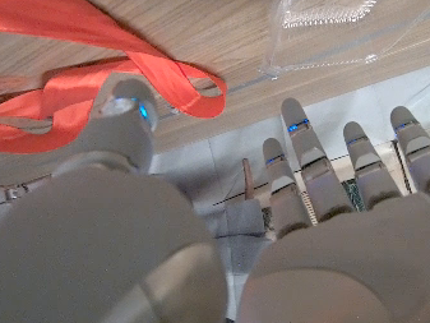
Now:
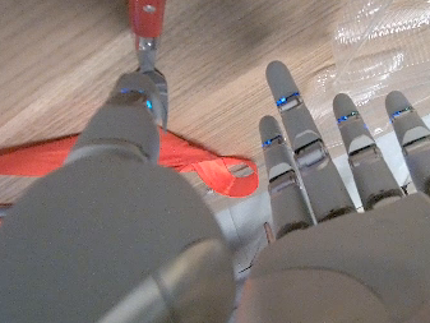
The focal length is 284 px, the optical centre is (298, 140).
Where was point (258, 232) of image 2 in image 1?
[236, 168]
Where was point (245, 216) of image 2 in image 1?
[225, 149]
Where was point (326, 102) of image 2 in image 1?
[307, 4]
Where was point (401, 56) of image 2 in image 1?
out of view
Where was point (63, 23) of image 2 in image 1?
out of view
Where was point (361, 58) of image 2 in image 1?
out of view
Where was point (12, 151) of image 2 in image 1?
out of view
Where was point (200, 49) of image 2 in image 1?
out of view
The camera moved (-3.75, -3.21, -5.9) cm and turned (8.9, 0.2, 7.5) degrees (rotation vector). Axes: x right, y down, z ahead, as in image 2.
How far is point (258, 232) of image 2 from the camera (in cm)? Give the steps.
Match in image 1: (236, 168)
Lens distortion: small, but non-square pixels can throw off triangulation
Depth: about 80.1 cm
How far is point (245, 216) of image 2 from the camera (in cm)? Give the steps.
Match in image 1: (225, 149)
Lens distortion: small, but non-square pixels can throw off triangulation
Depth: about 81.3 cm
